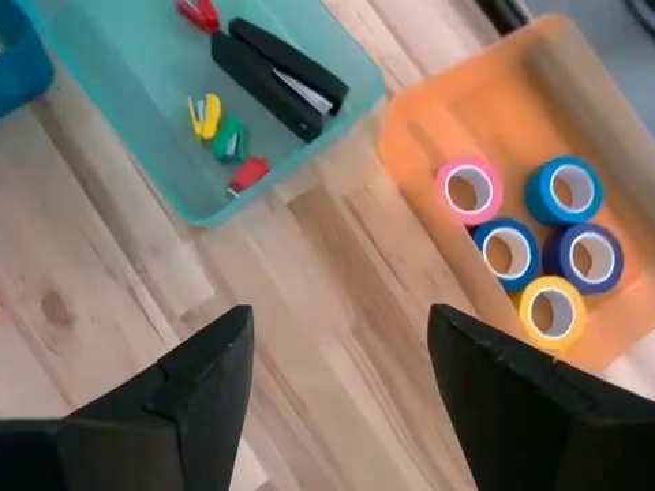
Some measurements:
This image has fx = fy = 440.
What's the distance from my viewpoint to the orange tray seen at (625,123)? about 15.6 in
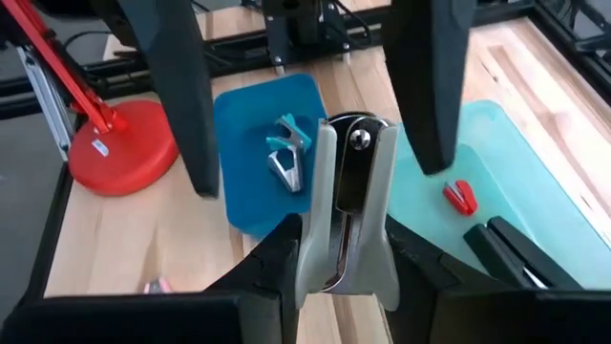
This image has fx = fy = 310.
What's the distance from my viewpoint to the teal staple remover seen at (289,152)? about 15.5 in
